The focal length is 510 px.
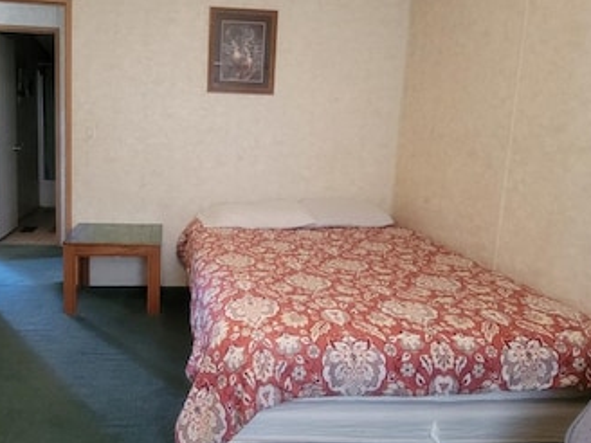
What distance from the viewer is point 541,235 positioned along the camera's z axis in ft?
8.86

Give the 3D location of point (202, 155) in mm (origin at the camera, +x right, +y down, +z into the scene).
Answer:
(-673, -472, 3580)

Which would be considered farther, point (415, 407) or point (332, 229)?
point (332, 229)

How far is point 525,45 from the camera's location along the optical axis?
276cm

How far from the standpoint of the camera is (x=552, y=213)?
8.66 ft

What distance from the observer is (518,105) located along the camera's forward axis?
9.27 feet

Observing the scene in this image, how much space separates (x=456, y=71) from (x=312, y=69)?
0.94 metres

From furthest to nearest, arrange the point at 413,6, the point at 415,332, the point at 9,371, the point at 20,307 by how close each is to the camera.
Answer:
the point at 413,6 > the point at 20,307 > the point at 9,371 > the point at 415,332

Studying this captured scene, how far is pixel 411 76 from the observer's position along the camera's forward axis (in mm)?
3761

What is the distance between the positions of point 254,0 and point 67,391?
271 cm

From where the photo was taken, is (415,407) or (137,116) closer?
(415,407)

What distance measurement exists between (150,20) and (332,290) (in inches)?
88.0

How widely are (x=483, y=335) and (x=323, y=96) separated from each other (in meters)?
2.18

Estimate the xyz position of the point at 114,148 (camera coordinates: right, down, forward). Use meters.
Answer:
(-1.27, -0.51, 3.41)

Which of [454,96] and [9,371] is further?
[454,96]

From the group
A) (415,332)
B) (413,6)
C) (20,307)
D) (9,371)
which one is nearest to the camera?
(415,332)

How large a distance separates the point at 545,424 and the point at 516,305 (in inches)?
18.1

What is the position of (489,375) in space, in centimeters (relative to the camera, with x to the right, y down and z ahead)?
(67, 54, 201)

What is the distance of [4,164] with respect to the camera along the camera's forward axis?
460 centimetres

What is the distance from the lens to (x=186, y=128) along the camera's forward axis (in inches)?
138

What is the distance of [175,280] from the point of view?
3.72m

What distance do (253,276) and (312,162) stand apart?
1567mm

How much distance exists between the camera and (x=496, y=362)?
79.1 inches
